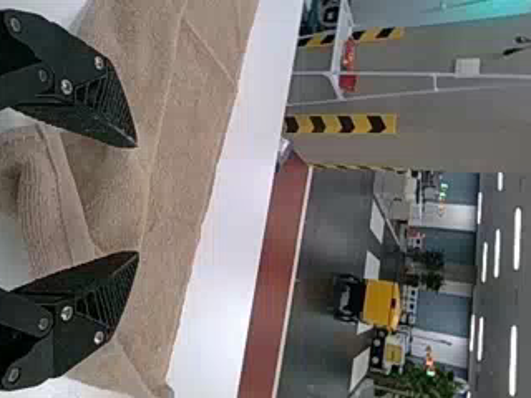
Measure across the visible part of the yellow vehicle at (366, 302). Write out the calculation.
Actual size ≈ 53.1 cm
Edges: (364, 322), (370, 279)
Size in pixels = √((370 − 364)² + (322 − 279)²) = 43 px
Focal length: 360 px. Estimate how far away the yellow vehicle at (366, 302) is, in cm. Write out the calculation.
Distance = focal length × actual size ÷ size in pixels = 360 × 53.1 ÷ 43 = 444.6 cm
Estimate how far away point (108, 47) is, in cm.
29.3
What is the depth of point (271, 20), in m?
0.565
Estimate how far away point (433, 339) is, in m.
13.482
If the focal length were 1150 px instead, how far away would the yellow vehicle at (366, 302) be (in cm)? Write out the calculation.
Distance = focal length × actual size ÷ size in pixels = 1150 × 53.1 ÷ 43 = 1420.1 cm
